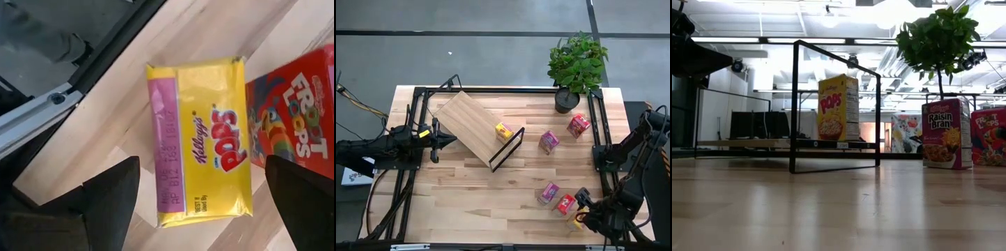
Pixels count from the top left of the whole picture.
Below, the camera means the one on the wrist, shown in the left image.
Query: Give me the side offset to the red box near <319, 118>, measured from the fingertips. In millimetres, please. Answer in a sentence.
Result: Laterally, the red box near <319, 118> lies away from the gripper tips by 54 mm to the right.
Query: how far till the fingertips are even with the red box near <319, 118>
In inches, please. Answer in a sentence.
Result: To be level with the red box near <319, 118>, the gripper must still advance 0.3 in.
